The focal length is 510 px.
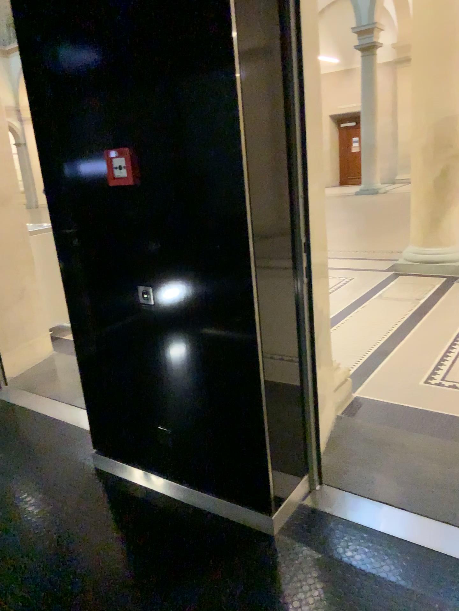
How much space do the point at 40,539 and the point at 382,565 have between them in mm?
1390

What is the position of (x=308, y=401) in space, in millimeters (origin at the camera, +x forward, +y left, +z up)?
(2156, -339, -435)

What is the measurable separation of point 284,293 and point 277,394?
0.38 metres

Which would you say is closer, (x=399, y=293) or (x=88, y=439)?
(x=88, y=439)

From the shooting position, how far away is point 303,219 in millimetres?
1953

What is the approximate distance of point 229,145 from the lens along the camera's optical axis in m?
1.64

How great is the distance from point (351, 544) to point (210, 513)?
596mm

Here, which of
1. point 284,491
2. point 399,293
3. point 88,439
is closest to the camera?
point 284,491

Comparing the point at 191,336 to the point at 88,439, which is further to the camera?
the point at 88,439

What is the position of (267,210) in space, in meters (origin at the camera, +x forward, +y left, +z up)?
(1.78, -0.14, 0.31)

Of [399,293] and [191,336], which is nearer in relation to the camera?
[191,336]

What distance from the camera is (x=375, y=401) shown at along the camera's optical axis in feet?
9.72

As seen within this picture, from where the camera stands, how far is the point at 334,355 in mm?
3627

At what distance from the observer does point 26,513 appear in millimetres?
2322

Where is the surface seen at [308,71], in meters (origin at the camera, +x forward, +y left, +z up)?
(2.19, -0.35, 0.98)

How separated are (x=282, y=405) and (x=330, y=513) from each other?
550 mm

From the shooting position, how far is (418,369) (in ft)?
10.8

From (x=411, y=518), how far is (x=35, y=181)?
349 centimetres

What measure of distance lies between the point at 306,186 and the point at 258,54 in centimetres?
55

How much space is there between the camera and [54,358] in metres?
4.15

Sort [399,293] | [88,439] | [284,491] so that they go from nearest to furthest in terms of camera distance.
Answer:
[284,491] < [88,439] < [399,293]

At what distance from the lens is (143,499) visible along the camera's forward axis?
2307mm

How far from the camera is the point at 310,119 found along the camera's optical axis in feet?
7.18
